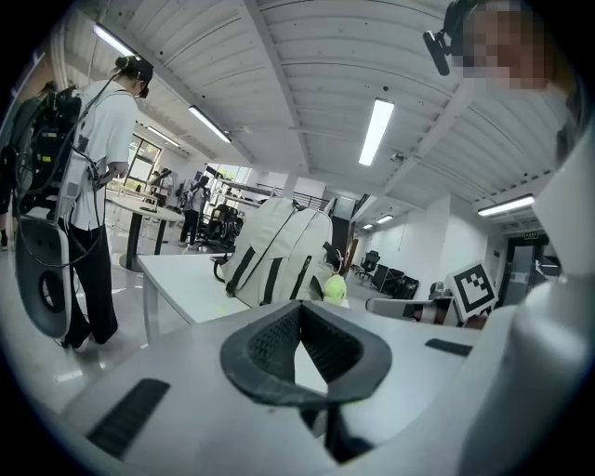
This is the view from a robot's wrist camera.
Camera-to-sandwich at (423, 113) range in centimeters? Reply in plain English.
This image doesn't seem to have a sandwich in it.
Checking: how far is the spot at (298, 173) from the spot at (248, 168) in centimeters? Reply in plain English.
171cm
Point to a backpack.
(274, 256)
